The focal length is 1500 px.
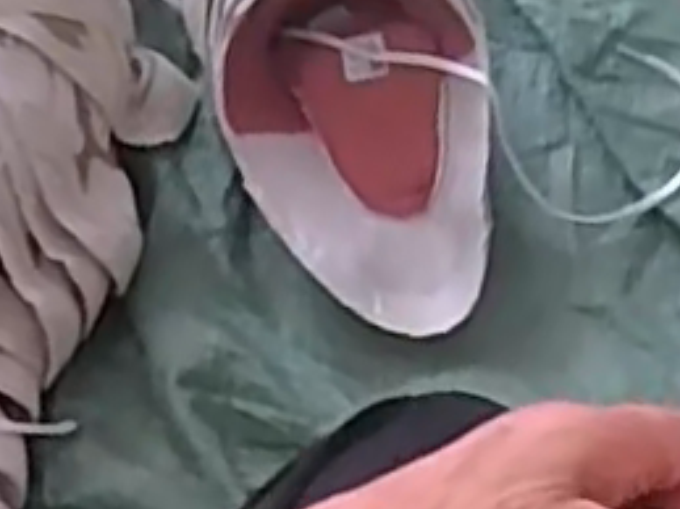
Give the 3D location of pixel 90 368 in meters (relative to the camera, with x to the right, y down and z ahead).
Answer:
(-0.152, 0.070, 0.924)

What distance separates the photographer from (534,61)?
1.005 metres

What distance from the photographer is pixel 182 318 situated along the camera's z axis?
3.050ft

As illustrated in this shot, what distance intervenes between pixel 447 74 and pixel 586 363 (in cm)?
19.7

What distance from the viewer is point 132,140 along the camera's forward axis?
38.45 inches

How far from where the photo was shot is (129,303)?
3.074ft

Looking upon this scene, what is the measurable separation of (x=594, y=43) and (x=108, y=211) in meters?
0.326

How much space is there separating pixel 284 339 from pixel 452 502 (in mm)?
622

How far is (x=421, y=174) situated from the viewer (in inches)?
36.60

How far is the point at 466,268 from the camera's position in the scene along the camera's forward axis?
89.9cm

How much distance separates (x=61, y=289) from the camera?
2.952 ft

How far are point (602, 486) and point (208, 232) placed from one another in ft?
2.125

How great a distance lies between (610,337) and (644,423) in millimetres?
575

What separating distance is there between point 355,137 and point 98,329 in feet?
0.650

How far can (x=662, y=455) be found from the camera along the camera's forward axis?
1.156ft

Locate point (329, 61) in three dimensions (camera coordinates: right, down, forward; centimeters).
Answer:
(-0.6, -12.3, 96.3)

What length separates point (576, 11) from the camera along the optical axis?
983 millimetres

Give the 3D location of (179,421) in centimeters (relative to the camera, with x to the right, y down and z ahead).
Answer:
(-9.6, 10.0, 90.4)
